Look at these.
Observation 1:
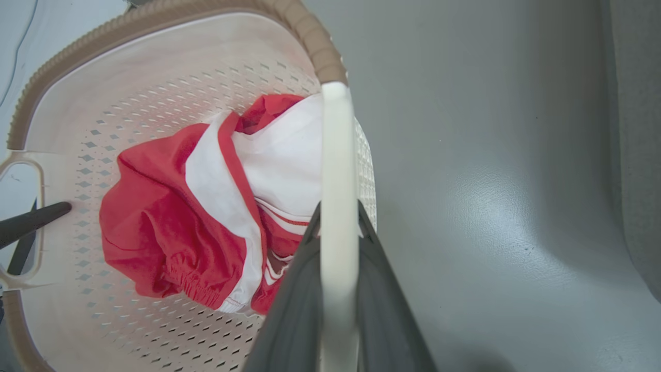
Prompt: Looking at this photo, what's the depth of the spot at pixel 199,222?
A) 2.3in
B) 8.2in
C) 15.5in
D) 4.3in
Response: B

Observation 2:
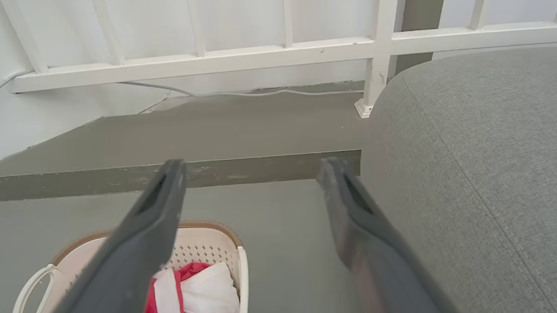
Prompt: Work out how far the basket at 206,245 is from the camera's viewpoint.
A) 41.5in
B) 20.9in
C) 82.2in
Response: B

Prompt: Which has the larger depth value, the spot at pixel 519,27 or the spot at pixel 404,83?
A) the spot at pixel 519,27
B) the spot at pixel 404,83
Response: A

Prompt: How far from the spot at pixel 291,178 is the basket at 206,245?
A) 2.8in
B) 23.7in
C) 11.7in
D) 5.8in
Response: C

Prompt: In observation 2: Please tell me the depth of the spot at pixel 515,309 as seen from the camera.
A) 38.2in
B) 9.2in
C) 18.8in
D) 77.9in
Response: B

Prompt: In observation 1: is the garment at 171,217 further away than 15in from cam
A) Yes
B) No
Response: B

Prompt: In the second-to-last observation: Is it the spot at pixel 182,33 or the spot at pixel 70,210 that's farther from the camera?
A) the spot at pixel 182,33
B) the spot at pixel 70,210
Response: B

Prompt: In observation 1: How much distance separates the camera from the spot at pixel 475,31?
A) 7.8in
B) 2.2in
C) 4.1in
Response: A

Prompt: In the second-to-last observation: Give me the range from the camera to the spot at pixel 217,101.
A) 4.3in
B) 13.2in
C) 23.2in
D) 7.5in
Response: D

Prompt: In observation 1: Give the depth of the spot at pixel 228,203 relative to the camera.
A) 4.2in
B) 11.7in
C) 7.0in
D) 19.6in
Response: C

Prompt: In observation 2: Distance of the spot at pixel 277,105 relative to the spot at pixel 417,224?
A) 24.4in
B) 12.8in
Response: A

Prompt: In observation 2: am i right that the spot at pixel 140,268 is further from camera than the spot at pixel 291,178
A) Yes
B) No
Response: B

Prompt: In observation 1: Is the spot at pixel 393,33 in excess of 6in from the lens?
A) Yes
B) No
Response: A

